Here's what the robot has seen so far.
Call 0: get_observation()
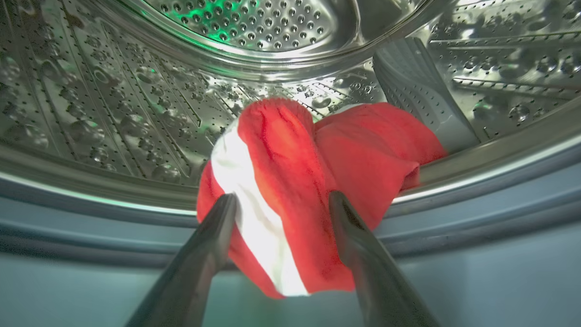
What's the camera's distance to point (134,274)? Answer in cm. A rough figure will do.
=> Approximately 14 cm.
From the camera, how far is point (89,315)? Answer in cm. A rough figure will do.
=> Approximately 12 cm.
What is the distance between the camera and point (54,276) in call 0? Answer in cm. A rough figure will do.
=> Approximately 12 cm.
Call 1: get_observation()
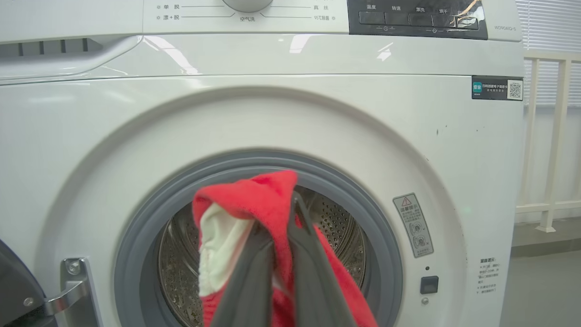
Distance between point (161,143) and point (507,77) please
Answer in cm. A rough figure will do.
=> Approximately 37 cm.
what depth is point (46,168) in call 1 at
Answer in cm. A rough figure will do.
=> Approximately 21 cm.
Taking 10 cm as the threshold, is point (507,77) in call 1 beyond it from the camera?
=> Yes.
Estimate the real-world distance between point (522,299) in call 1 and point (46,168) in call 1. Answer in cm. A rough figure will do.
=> Approximately 142 cm.
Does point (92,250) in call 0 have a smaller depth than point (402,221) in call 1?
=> Yes.
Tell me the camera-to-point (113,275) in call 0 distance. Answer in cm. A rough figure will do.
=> Approximately 14 cm.
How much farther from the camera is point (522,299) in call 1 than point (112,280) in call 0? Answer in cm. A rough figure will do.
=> 71 cm.
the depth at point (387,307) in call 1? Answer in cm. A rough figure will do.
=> Approximately 27 cm.
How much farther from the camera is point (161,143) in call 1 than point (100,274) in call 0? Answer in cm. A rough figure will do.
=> 10 cm.
